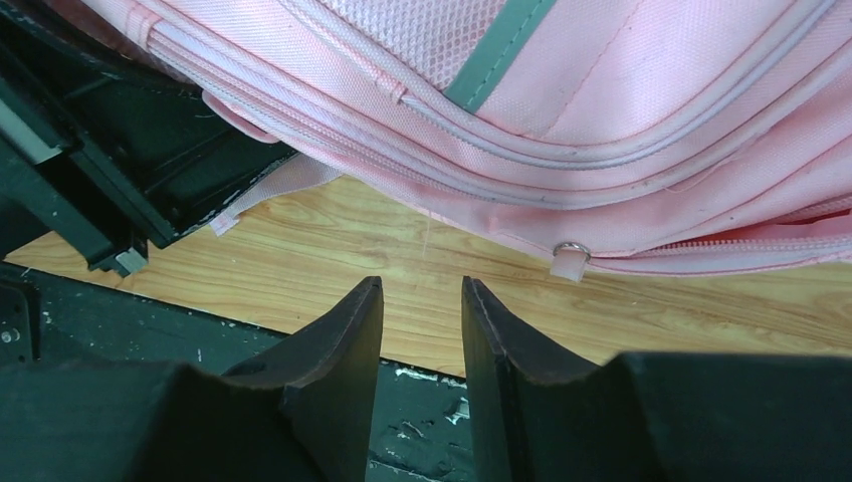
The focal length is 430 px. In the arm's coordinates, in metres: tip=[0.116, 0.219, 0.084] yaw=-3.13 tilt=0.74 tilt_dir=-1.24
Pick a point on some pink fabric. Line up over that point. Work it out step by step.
Pink fabric: pixel (722, 155)
Where the gripper would land: (452, 248)
Gap right in the picture ~ 0.090 m
Gap up in the picture ~ 0.045 m
Picture right, in the arm's axes = (cos(yaw), sin(yaw)) = (cos(-3.13), sin(-3.13)) = (-1.000, -0.012)
Picture up, in the arm's axes = (-sin(yaw), cos(yaw)) = (0.012, -1.000)
Move = gap right * picture right + gap up * picture up = 0.090 * (-1.000, -0.012) + 0.045 * (0.012, -1.000) = (-0.089, -0.046) m
Goal = tip + move = (0.116, 0.219) + (-0.089, -0.046) = (0.027, 0.173) m
Distance to move = sqrt((-0.089)**2 + (-0.046)**2) = 0.100 m
Lined up already (within 0.02 m)? 0.100 >= 0.02, so no
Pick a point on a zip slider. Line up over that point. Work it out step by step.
Zip slider: pixel (572, 255)
Where the gripper would land: (452, 248)
Gap right in the picture ~ 0.055 m
Gap up in the picture ~ 0.010 m
Picture right, in the arm's axes = (cos(yaw), sin(yaw)) = (cos(-3.13), sin(-3.13)) = (-1.000, -0.012)
Picture up, in the arm's axes = (-sin(yaw), cos(yaw)) = (0.012, -1.000)
Move = gap right * picture right + gap up * picture up = 0.055 * (-1.000, -0.012) + 0.010 * (0.012, -1.000) = (-0.055, -0.011) m
Goal = tip + move = (0.116, 0.219) + (-0.055, -0.011) = (0.061, 0.208) m
Distance to move = sqrt((-0.055)**2 + (-0.011)**2) = 0.056 m
Lined up already (within 0.02 m)? 0.056 >= 0.02, so no
